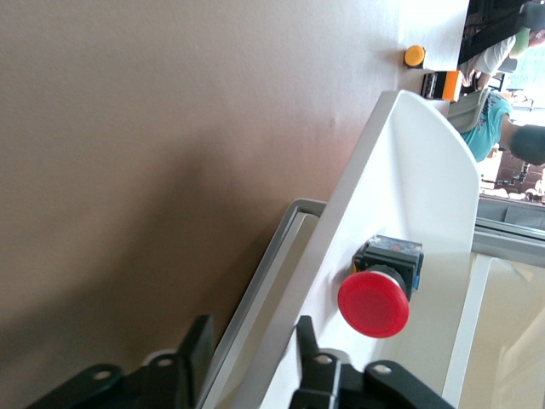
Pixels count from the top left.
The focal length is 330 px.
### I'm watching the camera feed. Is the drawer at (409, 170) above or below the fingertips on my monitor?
above

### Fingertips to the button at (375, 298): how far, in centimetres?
7.3cm

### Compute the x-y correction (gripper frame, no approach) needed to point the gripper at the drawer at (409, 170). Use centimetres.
12.8cm right; 8.4cm up

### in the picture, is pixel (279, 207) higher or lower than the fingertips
higher

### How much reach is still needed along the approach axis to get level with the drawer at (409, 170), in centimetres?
13.2cm

